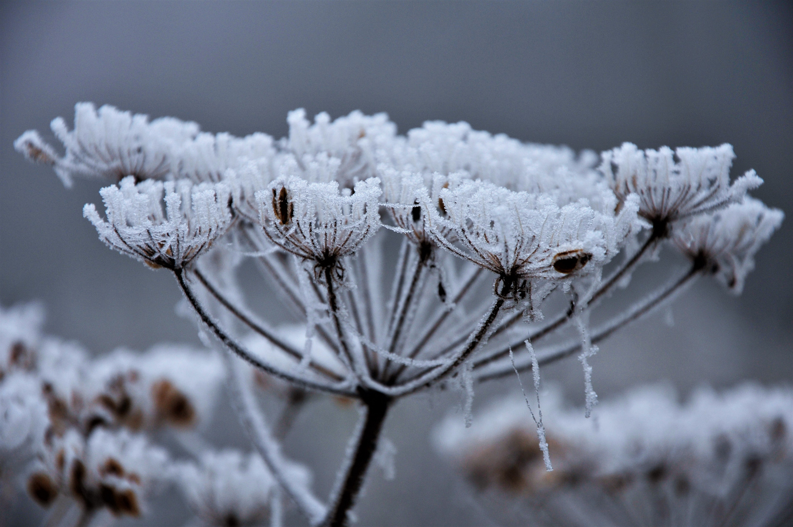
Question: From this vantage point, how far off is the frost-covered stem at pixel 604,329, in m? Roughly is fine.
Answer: approximately 0.10 m

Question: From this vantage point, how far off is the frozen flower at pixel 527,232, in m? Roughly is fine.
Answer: approximately 0.07 m

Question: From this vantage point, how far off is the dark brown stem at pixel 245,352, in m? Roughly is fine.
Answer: approximately 0.09 m

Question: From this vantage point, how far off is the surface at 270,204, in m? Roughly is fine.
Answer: approximately 0.08 m

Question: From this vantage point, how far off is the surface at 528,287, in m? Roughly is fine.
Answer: approximately 0.08 m

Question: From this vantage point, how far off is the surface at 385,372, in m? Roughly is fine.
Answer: approximately 0.09 m

